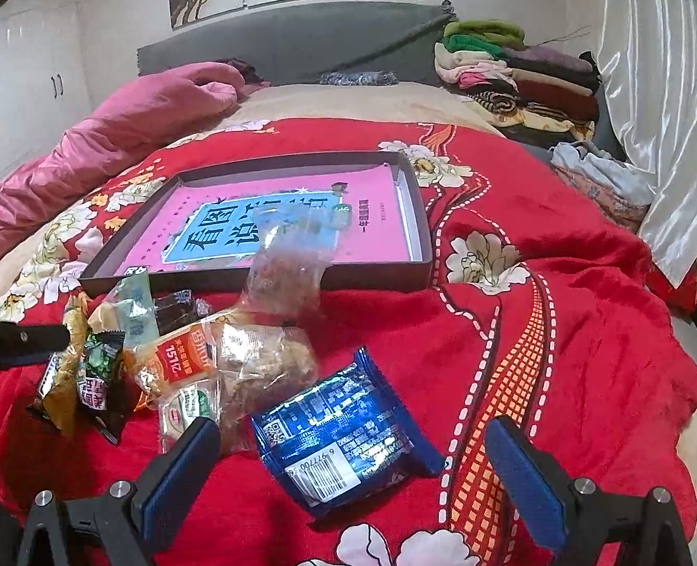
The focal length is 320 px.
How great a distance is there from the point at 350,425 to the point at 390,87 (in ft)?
5.489

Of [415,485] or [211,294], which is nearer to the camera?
[415,485]

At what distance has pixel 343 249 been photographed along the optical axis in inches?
10.21

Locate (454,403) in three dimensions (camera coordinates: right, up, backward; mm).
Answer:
(56, -62, -152)

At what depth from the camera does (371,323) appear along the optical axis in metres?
0.196

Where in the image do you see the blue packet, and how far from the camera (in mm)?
(343, 436), 124 mm

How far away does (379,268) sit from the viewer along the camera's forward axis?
0.197 m

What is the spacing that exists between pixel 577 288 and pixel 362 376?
0.211m

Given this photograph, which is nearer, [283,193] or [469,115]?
[283,193]

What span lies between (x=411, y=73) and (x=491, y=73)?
1.855 feet

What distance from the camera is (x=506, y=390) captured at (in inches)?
6.04

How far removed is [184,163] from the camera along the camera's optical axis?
0.488 meters

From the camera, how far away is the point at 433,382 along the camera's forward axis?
163 millimetres

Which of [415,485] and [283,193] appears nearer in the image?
[415,485]

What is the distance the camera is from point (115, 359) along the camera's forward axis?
0.489ft

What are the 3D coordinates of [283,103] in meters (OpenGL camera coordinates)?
(-0.231, 0.653, -1.006)

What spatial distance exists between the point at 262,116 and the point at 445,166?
673 millimetres

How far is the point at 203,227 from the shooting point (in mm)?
309
